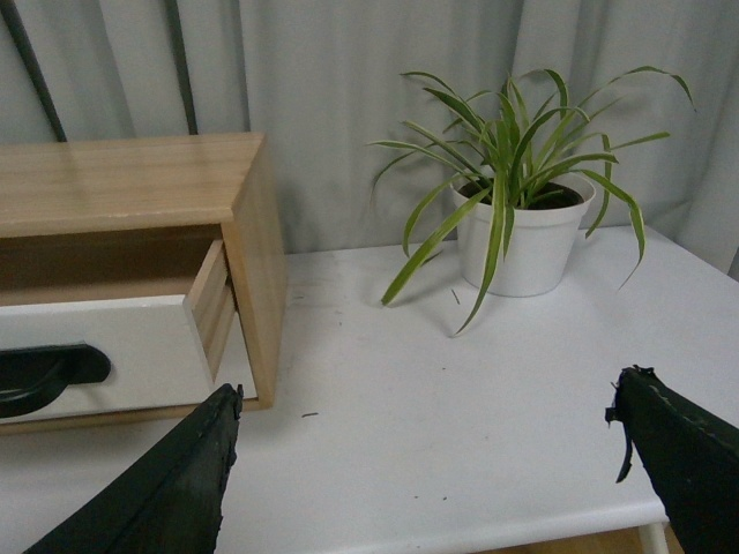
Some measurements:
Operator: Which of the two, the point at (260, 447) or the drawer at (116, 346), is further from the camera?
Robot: The point at (260, 447).
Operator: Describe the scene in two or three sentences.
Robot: A light wooden cabinet with an open, white-fronted drawer stands on a white tabletop, next to a leafy green plant in a white pot. Pale grey curtains hang behind them. Two dark gripper fingers with ragged tips reach in from the bottom corners.
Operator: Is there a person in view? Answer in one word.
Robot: No
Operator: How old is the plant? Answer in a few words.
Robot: Can't tell from the photo.
